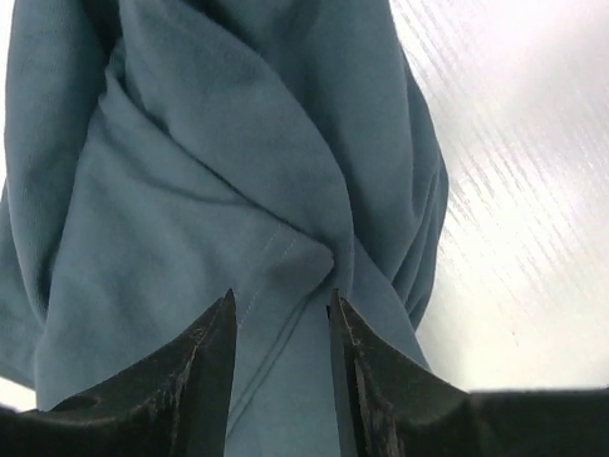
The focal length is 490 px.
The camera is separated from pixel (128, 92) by 155 mm.
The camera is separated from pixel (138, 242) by 163 mm.
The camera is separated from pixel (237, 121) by 144 mm.
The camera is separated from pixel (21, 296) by 218 mm.
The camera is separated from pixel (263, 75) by 139 mm.
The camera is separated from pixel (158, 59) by 135 mm.
